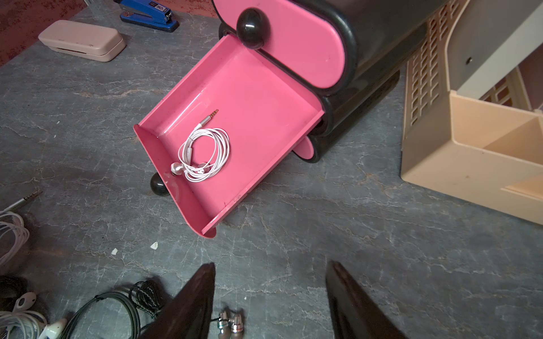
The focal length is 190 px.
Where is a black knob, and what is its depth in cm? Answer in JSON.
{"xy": [253, 25], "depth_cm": 16.4}
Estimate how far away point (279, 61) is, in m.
0.192
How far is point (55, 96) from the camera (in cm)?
35.8
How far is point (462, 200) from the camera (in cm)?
25.4
